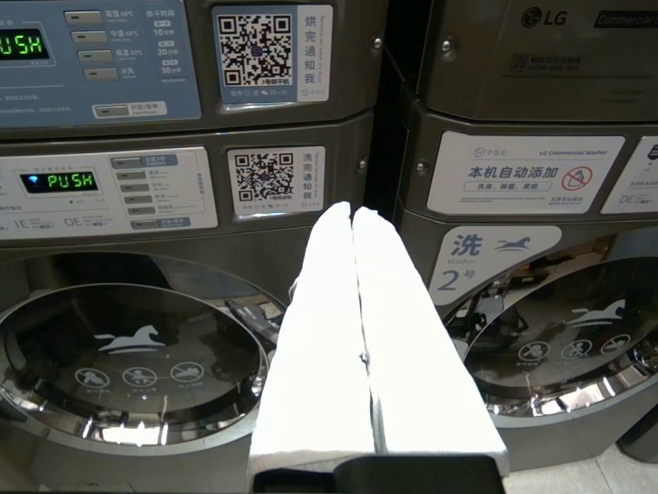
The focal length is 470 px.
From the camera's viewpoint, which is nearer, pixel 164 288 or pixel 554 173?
pixel 554 173

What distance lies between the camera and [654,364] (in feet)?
2.95

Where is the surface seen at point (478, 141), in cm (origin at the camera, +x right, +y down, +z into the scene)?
(15.4, -11.0, 49.7)

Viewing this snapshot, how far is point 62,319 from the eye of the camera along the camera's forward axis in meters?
0.64

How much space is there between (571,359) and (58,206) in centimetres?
84.5

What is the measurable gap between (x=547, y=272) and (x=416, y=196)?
242mm

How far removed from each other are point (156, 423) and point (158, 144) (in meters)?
0.59

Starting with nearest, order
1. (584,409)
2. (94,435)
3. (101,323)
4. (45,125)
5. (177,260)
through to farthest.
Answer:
(45,125) → (177,260) → (101,323) → (94,435) → (584,409)

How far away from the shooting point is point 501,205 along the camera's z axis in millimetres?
561

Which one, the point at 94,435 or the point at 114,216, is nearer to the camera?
the point at 114,216

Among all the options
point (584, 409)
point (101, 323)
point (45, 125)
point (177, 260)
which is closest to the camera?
point (45, 125)

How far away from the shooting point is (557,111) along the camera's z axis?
1.560 feet

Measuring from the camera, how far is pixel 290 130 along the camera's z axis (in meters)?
0.47

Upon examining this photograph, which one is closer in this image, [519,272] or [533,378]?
[519,272]

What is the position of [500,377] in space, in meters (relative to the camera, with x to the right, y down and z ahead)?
(0.315, 0.240, 0.874)

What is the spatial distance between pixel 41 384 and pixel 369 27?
0.72m

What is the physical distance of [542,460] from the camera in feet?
3.86

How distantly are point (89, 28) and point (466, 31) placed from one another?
0.32m

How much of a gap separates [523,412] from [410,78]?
0.75m

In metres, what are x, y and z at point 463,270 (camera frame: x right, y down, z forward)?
(0.179, 0.032, 0.638)

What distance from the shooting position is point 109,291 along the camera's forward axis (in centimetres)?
60.8

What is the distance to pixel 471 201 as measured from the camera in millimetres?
555

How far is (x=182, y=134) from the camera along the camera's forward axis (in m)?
0.45
